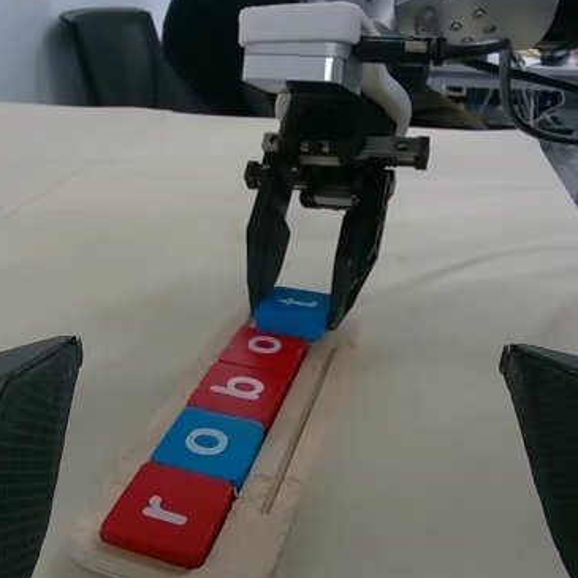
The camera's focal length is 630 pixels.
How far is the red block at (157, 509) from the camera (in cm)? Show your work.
Physical span ≈ 3.2 cm
Edge pixels: (120, 498), (218, 528)
Span in pixels = √((218 − 120)² + (528 − 498)²) = 102 px
Distance from the camera = focal length × physical span / span in pixels = 630 × 3.2 / 102 = 19.8 cm
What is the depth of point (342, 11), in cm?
20.9
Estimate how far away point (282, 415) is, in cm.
23.6
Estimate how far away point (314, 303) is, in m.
0.291
